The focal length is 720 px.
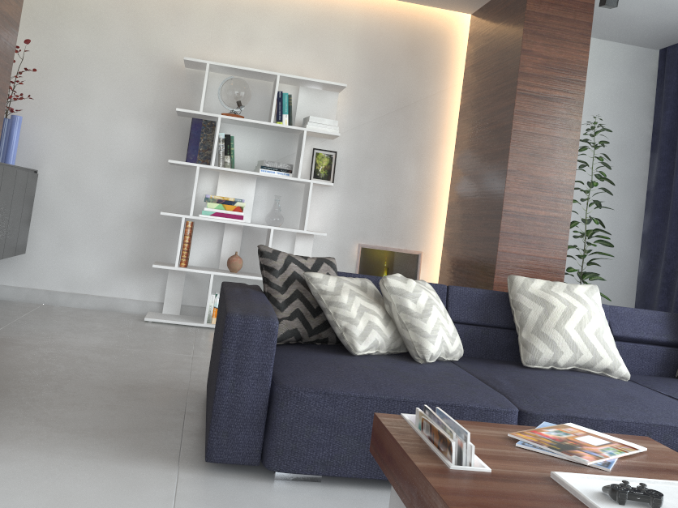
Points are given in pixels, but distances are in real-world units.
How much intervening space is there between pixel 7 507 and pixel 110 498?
0.26 m

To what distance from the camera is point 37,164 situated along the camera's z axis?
196 inches

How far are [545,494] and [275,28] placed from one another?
4385 mm

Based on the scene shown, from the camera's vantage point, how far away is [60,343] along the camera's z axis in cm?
389

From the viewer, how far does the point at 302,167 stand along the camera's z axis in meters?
5.31

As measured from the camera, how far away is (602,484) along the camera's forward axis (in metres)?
1.59

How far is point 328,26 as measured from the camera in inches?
208

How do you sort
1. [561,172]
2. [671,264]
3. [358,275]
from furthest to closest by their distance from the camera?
[671,264], [561,172], [358,275]

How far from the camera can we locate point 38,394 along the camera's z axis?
2.90 metres

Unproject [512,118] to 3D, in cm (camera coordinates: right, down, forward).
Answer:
(107, -84, 436)

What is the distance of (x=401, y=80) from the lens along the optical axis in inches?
212

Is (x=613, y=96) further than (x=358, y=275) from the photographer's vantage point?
Yes

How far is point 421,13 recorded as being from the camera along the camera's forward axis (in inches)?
212

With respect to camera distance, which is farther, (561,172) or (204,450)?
(561,172)

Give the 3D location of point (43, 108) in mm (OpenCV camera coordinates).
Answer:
(-2077, -1017, 4960)

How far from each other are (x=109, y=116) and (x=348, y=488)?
11.8 feet

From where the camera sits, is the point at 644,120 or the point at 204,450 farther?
the point at 644,120

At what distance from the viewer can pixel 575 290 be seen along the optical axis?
332 centimetres

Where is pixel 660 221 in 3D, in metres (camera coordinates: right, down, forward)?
(2.47, -0.25, 5.49)

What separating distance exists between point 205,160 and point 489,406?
313 cm

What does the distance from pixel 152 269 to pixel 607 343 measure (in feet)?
10.5

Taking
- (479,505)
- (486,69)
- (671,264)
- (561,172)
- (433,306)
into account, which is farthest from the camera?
(671,264)

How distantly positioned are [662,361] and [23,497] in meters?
2.83
